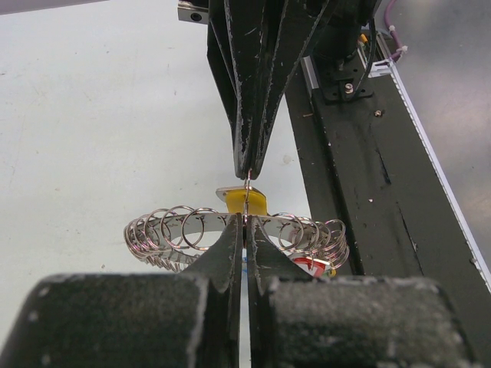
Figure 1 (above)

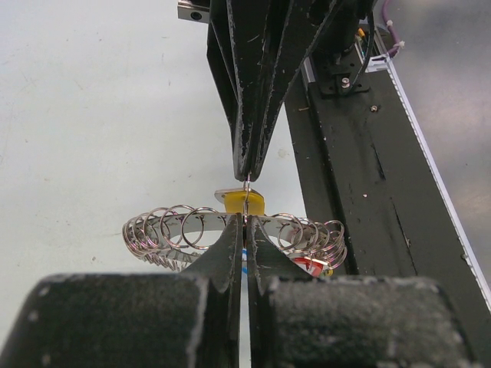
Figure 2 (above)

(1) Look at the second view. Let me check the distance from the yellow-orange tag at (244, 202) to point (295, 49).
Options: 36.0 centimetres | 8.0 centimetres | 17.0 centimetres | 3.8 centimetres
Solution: 8.0 centimetres
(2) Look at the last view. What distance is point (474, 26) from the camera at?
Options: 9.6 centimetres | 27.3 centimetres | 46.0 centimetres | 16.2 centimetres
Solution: 46.0 centimetres
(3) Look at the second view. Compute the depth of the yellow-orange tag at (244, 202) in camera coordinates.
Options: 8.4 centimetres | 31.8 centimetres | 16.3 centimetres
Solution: 16.3 centimetres
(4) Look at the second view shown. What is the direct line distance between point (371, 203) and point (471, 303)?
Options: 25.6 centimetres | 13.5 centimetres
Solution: 13.5 centimetres
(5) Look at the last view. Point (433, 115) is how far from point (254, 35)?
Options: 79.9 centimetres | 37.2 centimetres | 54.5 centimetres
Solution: 37.2 centimetres
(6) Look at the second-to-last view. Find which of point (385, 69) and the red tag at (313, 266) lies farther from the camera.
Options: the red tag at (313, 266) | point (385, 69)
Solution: point (385, 69)
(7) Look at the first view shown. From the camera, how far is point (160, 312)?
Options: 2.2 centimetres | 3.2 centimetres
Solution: 3.2 centimetres
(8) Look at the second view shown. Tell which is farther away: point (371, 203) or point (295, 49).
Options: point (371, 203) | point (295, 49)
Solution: point (371, 203)
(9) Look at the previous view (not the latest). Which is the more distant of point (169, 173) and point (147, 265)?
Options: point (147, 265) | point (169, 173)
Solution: point (169, 173)
